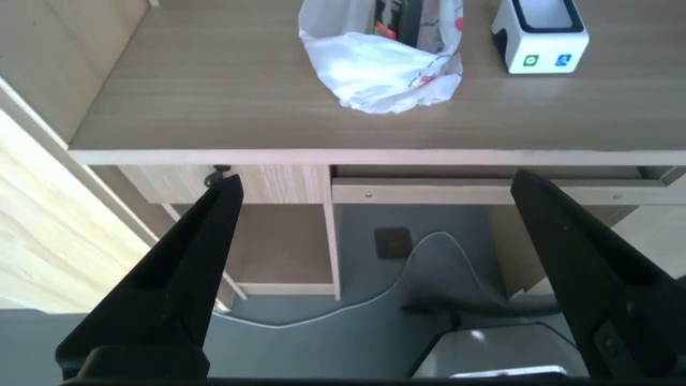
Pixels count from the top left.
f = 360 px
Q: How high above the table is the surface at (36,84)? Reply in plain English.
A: It's 6.7 cm up.
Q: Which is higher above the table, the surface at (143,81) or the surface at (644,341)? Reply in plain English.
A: It's the surface at (644,341).
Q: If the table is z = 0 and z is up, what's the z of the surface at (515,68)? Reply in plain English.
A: Its height is 1.5 cm.
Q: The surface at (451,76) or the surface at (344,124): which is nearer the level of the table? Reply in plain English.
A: The surface at (344,124) is lower.
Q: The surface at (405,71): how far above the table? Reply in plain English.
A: It's 5.9 cm up.
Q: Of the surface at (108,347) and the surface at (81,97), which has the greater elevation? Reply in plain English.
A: It's the surface at (108,347).
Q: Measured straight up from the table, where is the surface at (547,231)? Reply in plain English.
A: It's 22.6 cm up.
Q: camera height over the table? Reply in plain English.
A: It's 32.0 cm up.
